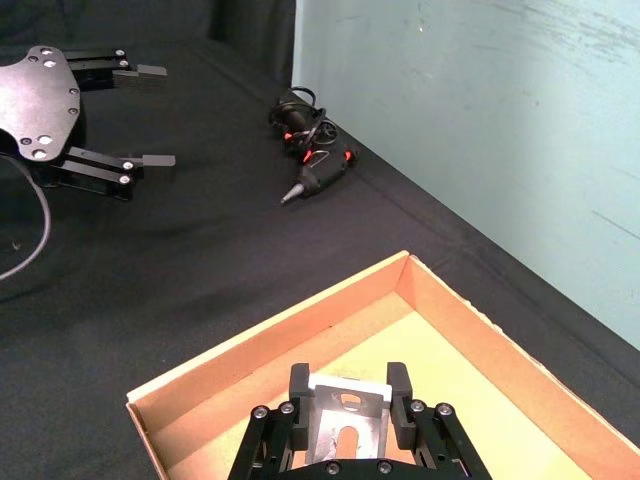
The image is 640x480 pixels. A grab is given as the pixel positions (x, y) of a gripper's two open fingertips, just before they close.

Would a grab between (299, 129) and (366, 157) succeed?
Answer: Yes

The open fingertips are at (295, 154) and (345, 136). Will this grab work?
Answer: Yes

